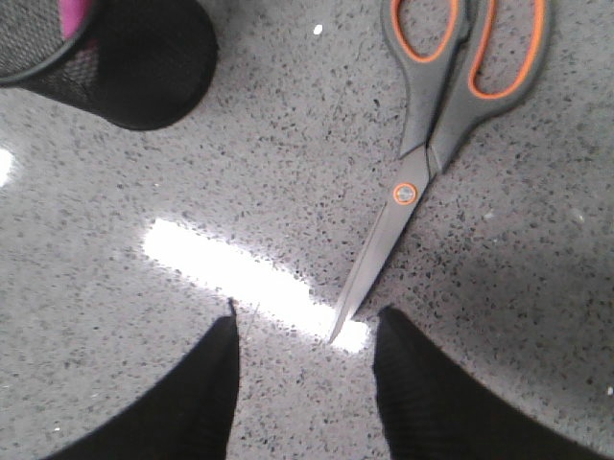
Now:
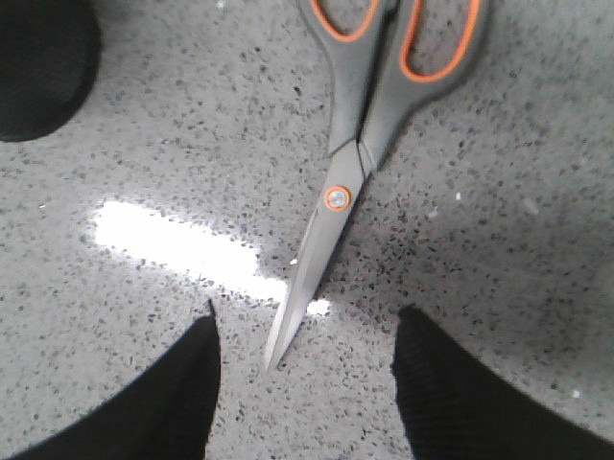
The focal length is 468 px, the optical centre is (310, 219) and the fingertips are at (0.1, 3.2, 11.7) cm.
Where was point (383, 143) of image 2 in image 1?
[449, 149]
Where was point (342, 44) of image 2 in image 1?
[418, 64]
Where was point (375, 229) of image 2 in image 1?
[435, 225]
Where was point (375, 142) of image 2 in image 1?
[442, 148]
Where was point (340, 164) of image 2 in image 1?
[409, 165]
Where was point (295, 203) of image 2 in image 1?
[366, 197]
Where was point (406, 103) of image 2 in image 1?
[471, 115]
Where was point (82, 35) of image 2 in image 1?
[203, 49]
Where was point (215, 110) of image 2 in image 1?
[305, 115]
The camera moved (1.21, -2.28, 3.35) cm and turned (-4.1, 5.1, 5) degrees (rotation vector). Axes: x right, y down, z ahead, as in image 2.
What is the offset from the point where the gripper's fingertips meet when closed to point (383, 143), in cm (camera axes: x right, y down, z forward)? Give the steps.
In image 1: (449, 149)
Lens distortion: small
With the camera's turn undone = (449, 149) rotated by (4.1, -5.1, -5) degrees = (398, 106)
Parallax in y = 106 - 143 = -37 px
Pixels from centre = 106 - 219 = -113 px
Depth = (focal length · move down - pixels from centre · move ahead) / parallax = (468 · (-2.28) - (-113) · 3.35) / (-37) = (-1067.04 - (-378.55)) / (-37) = -688.49 / (-37) = 18.6 cm
Right of the camera = (x - centre x) · depth / focal length = (383 - 310) · 18.6 / 468 = 2.9 cm
Down from the camera = (y - centre y) · depth / focal length = (143 - 219) · 18.6 / 468 = -3.0 cm
Offset = (right, down, depth) - fingertips = (2.9, -3.0, 18.6) - (0.1, 3.2, 11.7) = (2.8, -6.2, 6.9) cm
Between the fingers? no
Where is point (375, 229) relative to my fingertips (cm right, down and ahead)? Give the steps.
In image 1: (435, 225)
Lens distortion: small
With the camera's turn undone = (435, 225) rotated by (4.1, -5.1, -5) degrees = (390, 183)
Parallax in y = 183 - 229 = -46 px
Pixels from centre = 183 - 219 = -36 px
Depth = (focal length · move down - pixels from centre · move ahead) / parallax = (468 · (-2.28) - (-36) · 3.35) / (-46) = (-1067.04 - (-120.6)) / (-46) = -946.44 / (-46) = 20.6 cm
Right of the camera = (x - centre x) · depth / focal length = (375 - 310) · 20.6 / 468 = 2.9 cm
Down from the camera = (y - centre y) · depth / focal length = (229 - 219) · 20.6 / 468 = 0.4 cm
Offset = (right, down, depth) - fingertips = (2.9, 0.4, 20.6) - (0.1, 3.2, 11.7) = (2.8, -2.8, 8.9) cm
Between the fingers? no
